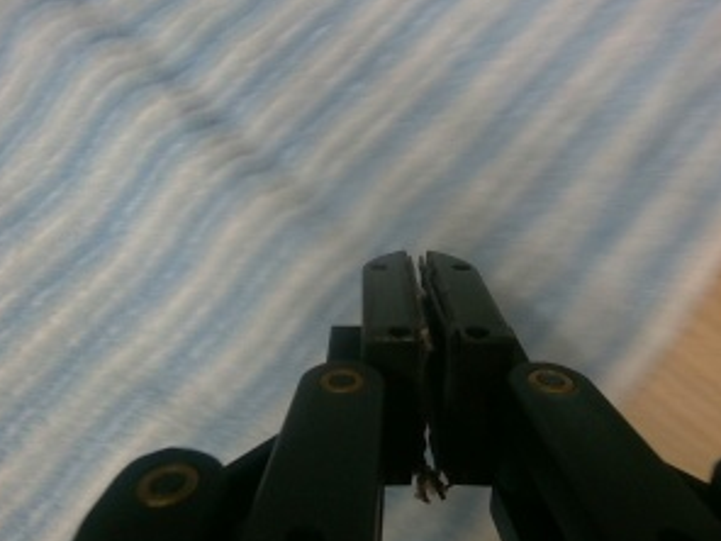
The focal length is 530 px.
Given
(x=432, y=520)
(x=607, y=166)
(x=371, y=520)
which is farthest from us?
(x=607, y=166)

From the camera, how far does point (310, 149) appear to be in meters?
0.14

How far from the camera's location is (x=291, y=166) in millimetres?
138

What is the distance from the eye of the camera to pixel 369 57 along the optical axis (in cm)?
14.5

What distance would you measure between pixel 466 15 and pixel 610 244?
75mm

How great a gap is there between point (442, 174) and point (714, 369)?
0.08m

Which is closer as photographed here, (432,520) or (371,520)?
(371,520)

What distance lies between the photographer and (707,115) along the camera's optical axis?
142 mm

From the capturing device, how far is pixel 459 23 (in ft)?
0.48

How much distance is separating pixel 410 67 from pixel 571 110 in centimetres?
4.5

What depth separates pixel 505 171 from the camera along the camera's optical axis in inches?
5.42

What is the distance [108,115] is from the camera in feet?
0.46

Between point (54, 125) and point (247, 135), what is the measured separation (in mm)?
52

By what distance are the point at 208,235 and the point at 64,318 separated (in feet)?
0.13

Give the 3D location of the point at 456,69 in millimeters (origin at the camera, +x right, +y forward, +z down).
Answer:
(26, 144, -55)

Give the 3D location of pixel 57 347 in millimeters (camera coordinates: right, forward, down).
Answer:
(-73, 127, 19)

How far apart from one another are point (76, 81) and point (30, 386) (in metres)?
0.08

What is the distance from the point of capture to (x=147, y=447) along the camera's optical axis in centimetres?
12.2

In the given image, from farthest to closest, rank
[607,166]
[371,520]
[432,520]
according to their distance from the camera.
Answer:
[607,166], [432,520], [371,520]

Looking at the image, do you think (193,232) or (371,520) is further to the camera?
(193,232)

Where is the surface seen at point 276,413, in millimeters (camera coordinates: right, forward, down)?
(-19, 122, 33)

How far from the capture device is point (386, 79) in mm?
144

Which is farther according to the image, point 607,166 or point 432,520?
point 607,166
